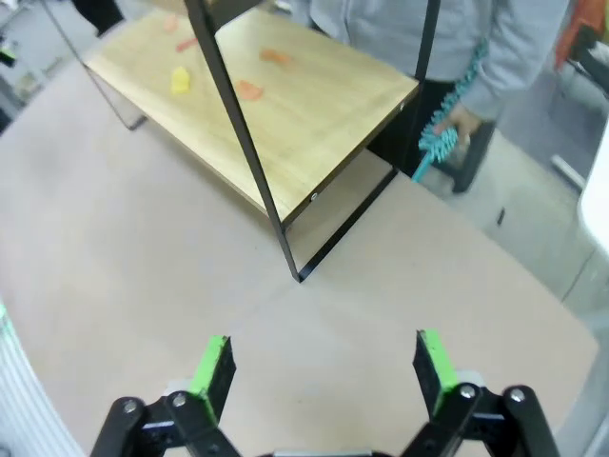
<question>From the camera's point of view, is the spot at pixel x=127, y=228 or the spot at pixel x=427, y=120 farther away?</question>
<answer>the spot at pixel x=427, y=120</answer>
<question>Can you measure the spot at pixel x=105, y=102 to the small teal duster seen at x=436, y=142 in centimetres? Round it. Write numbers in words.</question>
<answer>sixty-eight centimetres</answer>
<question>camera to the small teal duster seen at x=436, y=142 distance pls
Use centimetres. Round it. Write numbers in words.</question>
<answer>sixty-seven centimetres</answer>
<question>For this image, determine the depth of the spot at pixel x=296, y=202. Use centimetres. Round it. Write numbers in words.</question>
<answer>twenty-seven centimetres</answer>
